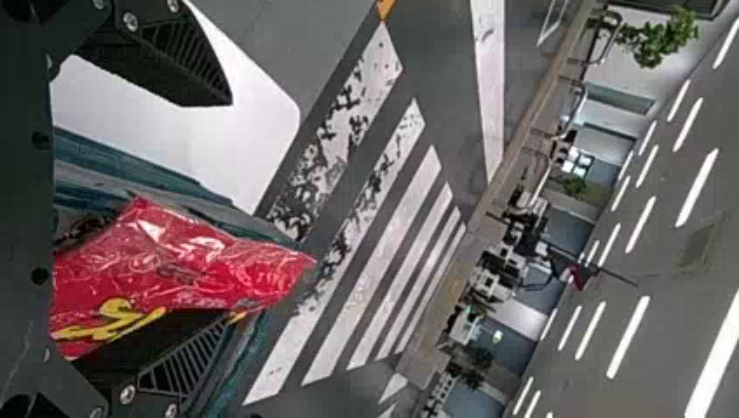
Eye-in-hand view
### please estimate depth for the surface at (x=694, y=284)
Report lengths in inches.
160.8 inches.

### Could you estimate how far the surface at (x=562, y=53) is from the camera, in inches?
257.4 inches.

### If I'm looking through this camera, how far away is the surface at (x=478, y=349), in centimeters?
1402.1 centimeters.

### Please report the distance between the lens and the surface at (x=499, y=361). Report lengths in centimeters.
1387.1 centimeters.

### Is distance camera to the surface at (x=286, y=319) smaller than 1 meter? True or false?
False.

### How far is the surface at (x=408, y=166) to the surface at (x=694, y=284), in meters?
3.617 meters.

